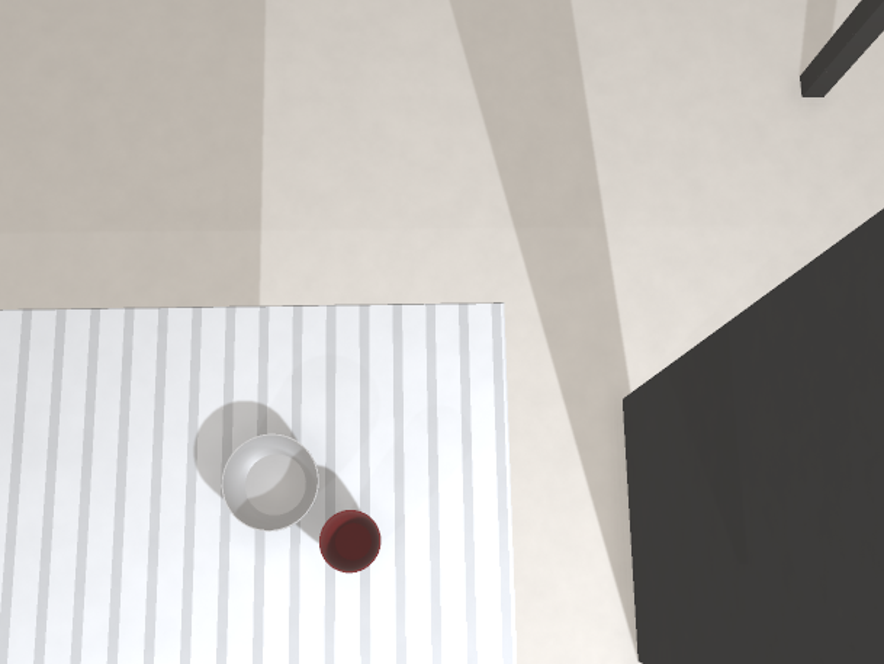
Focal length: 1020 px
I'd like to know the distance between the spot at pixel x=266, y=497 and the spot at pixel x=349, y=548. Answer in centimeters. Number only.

11

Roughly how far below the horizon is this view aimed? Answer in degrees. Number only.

78

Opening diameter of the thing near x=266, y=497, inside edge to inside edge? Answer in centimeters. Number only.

10

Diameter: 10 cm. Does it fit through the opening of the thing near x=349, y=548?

no

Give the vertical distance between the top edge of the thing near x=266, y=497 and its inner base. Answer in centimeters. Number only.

4

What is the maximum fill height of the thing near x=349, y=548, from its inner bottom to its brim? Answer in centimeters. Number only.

6

